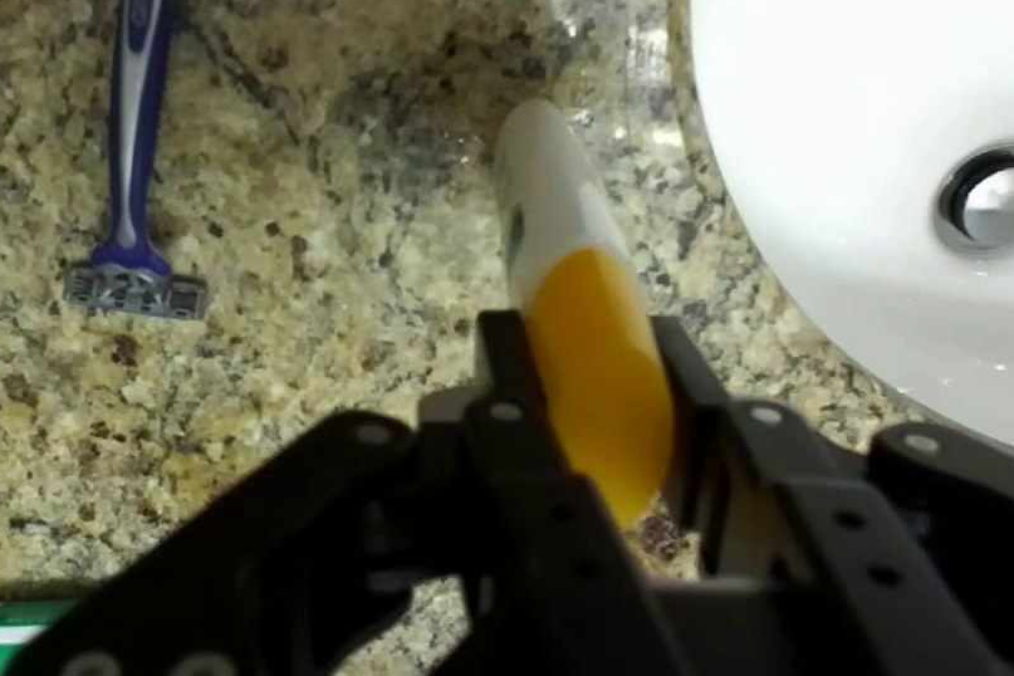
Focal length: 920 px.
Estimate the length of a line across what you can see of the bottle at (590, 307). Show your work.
Physical size ≈ 2.2 cm
Edges: (526, 329), (640, 291)
Size in the image = √((640 − 526)² + (329 − 291)²) = 120 px
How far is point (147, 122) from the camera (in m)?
0.230
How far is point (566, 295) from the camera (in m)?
0.159
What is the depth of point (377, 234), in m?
0.264
